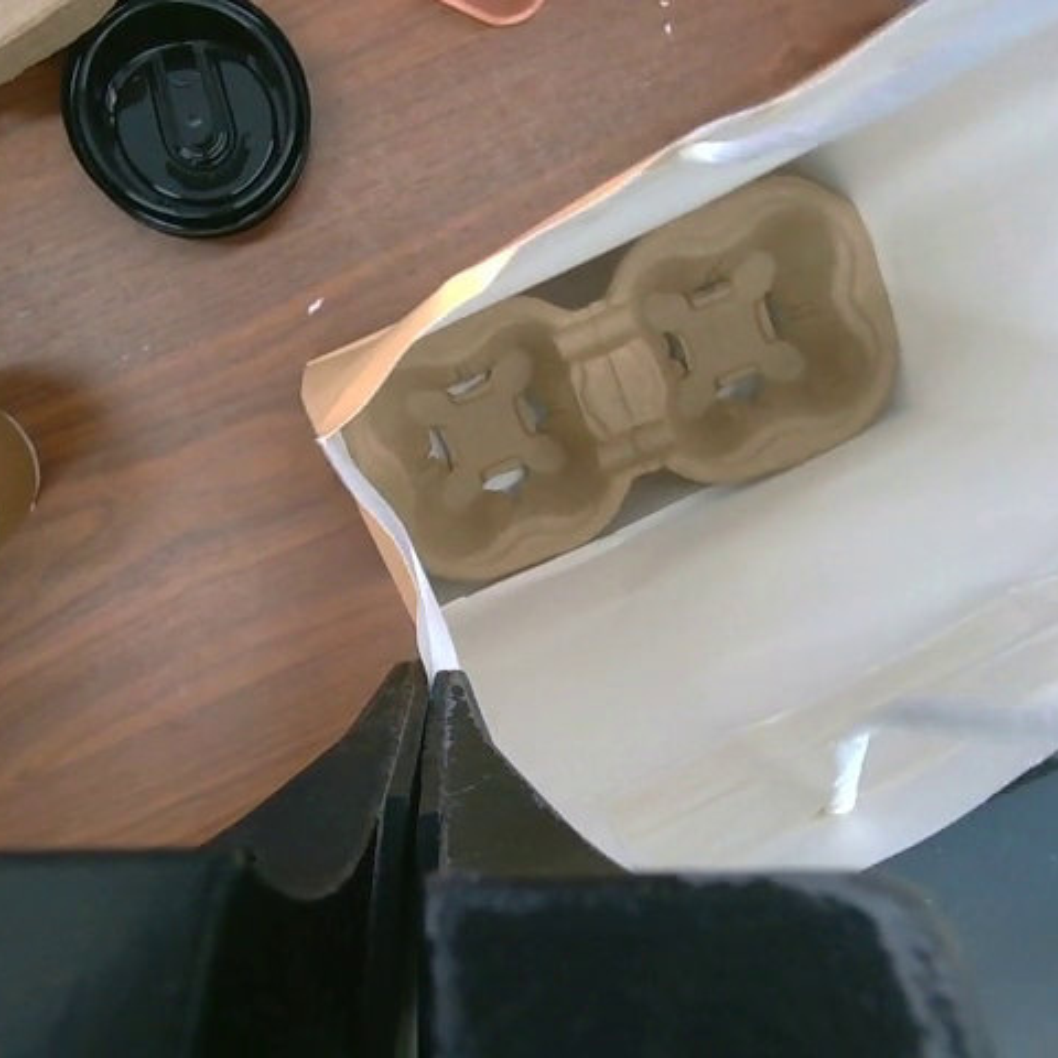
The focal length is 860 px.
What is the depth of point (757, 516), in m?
0.352
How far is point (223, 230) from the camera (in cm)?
33.2
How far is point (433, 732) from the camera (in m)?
0.107
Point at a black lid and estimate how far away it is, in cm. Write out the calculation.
Pixel: (184, 89)
Edge pixels: (65, 117), (309, 117)
Span in the image = 309 - 65 = 244 px
Actual span: about 8.8 cm
Depth = focal length * actual span / span in the image = 860 * 8.8 / 244 = 31.0 cm
